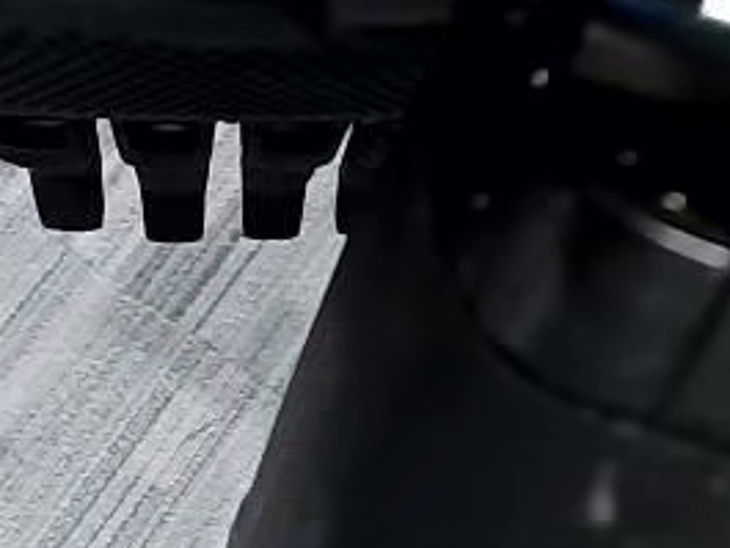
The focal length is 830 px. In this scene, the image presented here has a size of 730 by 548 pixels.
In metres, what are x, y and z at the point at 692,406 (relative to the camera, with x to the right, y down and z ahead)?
(0.018, 0.007, 0.050)

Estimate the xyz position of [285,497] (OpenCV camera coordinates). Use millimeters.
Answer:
(-6, 18, 66)

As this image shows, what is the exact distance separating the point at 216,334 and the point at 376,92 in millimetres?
580

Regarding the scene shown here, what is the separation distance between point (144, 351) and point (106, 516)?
0.128m

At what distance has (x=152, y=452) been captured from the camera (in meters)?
0.604

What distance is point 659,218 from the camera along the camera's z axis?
0.047 metres

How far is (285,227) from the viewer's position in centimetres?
17.6

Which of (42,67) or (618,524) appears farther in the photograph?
(42,67)

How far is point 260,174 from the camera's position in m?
0.144

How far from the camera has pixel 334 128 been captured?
0.121m

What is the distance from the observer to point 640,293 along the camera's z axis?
47 mm

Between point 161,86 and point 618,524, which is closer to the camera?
point 618,524

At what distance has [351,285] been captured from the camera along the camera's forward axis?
0.061 metres

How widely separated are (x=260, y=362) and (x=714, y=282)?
1.991ft

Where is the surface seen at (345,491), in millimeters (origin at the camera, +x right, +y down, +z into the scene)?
(-1, 16, 60)

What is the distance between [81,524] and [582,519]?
0.593m

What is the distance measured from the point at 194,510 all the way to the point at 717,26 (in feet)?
1.935

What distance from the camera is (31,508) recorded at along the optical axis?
57.5cm

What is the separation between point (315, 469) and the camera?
63 mm

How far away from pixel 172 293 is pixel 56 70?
58.5 cm

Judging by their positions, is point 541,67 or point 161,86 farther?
point 161,86
